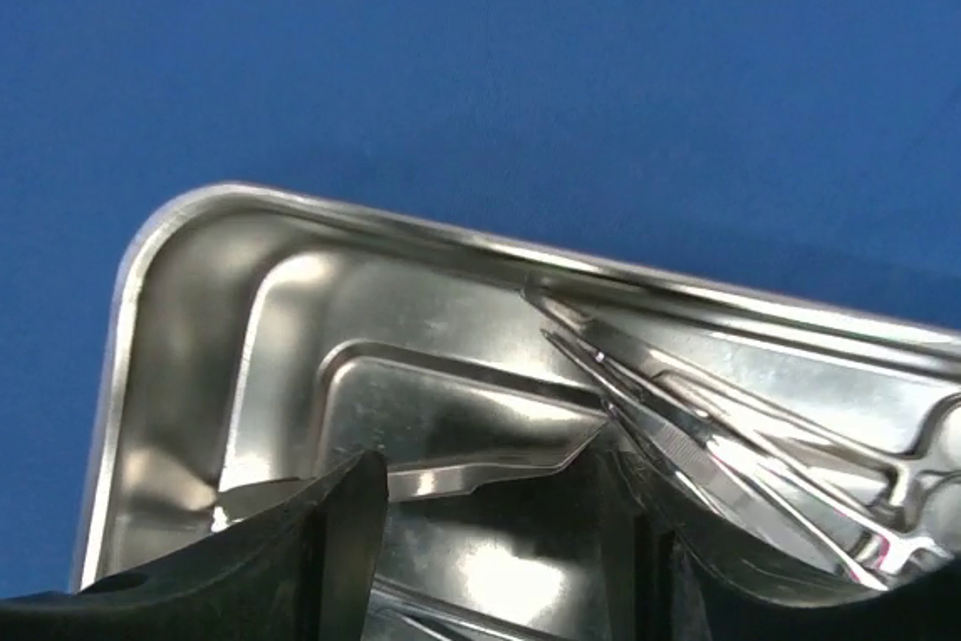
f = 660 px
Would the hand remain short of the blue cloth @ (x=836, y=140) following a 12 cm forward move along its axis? No.
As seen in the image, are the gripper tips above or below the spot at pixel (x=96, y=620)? Above.
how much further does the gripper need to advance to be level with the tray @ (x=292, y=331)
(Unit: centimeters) About 5.4 cm.
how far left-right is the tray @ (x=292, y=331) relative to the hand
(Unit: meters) 0.059 m to the left.
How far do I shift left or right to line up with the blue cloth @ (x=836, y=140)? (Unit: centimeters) 9.0 cm to the right.
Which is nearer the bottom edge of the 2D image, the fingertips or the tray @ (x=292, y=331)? The fingertips.
